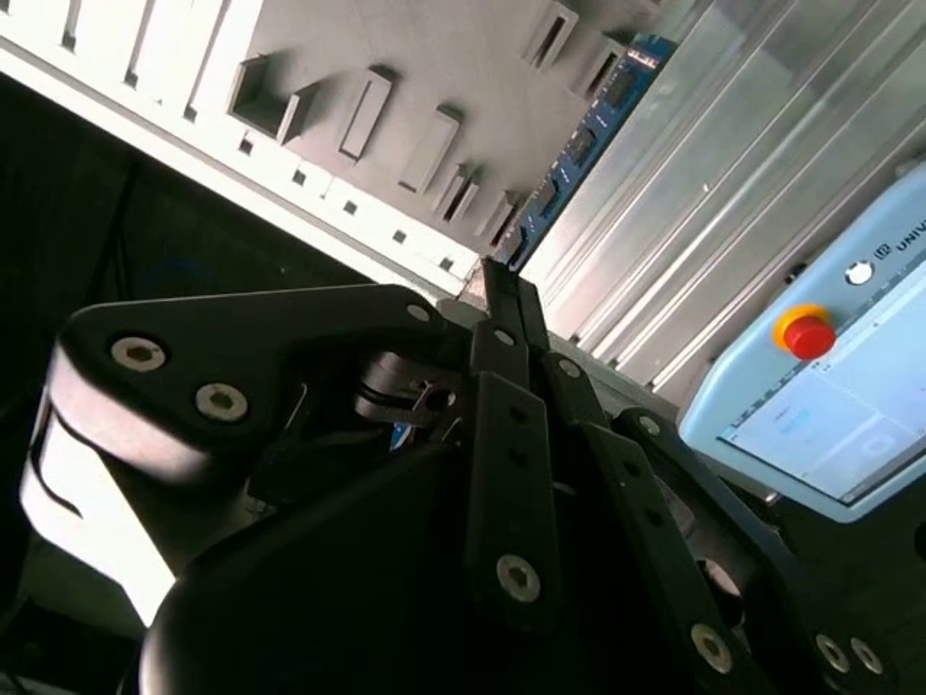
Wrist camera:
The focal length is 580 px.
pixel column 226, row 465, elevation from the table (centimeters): 34
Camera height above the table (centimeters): 39
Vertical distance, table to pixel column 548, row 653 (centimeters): 35
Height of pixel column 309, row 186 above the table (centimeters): 0
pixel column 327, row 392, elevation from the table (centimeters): 31
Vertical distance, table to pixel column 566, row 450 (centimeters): 31
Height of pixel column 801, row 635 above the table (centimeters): 34
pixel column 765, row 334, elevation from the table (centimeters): 4
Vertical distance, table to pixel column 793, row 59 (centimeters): 0
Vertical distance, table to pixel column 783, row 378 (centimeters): 4
